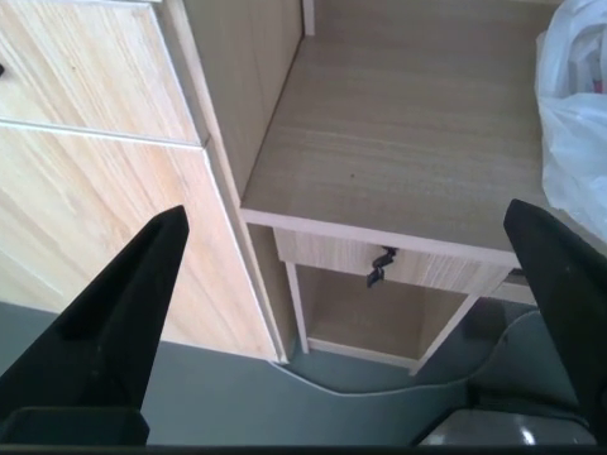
I'm trying to figure out if the point at (x=211, y=85) or the point at (x=328, y=33) is closer to the camera. Which? Answer: the point at (x=211, y=85)
The point at (x=364, y=30) closer than 90 centimetres to the lens? Answer: yes
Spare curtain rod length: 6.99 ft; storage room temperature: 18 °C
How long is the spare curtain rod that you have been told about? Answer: The spare curtain rod is 6.99 ft long.
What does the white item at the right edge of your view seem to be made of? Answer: It seems to be made of thin, translucent plastic.
Is it the spot at (x=380, y=264) or the point at (x=468, y=60) that's closer to the camera? Answer: the spot at (x=380, y=264)
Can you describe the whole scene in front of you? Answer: You are looking down at light wood-grain furniture, with pale panels on the left and a flat surface above a small drawer with a dark handle. There is an open compartment under the drawer, and a white plastic bag sits at the right. A cable runs along the grey-green floor, and two dark gripper fingers frame the view.
camera to the point at (x=248, y=369) distance pls
Spell it out. Answer: one hundred nine centimetres
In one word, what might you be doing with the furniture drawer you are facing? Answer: Opening
